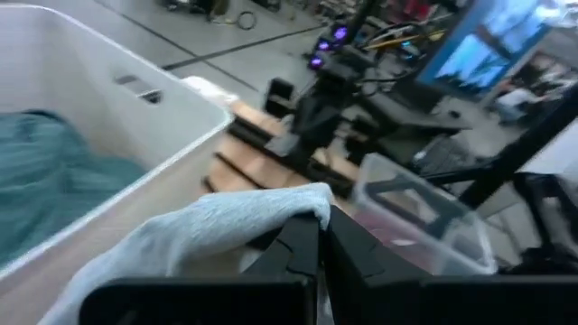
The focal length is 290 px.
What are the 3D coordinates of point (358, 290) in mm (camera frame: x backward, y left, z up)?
(-61, -14, -26)

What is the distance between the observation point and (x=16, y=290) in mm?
166

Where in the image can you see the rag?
[217,225]

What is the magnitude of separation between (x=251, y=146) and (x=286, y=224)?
0.640 meters

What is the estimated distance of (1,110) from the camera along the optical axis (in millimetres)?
383

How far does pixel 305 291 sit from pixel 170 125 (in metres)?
0.399

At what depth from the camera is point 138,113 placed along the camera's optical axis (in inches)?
15.94

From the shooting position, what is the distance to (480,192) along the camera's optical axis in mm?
586

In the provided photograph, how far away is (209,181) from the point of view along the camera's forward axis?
0.571 metres

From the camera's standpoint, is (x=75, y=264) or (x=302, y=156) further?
(x=302, y=156)

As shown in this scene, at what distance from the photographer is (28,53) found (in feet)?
1.255

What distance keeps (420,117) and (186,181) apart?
92.2 centimetres

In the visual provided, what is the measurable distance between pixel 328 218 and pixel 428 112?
3.797 feet

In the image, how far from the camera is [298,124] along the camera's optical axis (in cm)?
46.2

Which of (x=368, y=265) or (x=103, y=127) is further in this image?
(x=103, y=127)

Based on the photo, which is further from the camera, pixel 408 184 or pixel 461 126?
pixel 461 126

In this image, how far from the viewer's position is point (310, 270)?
61 mm

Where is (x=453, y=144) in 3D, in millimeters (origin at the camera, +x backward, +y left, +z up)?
(-1137, -635, 79)
